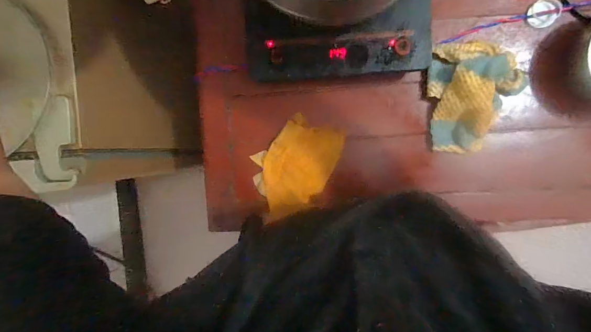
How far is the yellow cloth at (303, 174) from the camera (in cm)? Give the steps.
Edge pixels: (265, 216), (345, 140)
True size ~ 18.7 cm
Size in the image = sqrt((345 - 265)**2 + (216 - 140)**2) = 110 px
Focal length ~ 340 px
Distance = focal length * true size / size in the image = 340 * 18.7 / 110 = 57.8 cm
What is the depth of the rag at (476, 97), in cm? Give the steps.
Edge pixels: (475, 40), (475, 151)
True size ~ 17.2 cm
Size in the image = 151 - 40 = 111 px
Distance = focal length * true size / size in the image = 340 * 17.2 / 111 = 52.7 cm
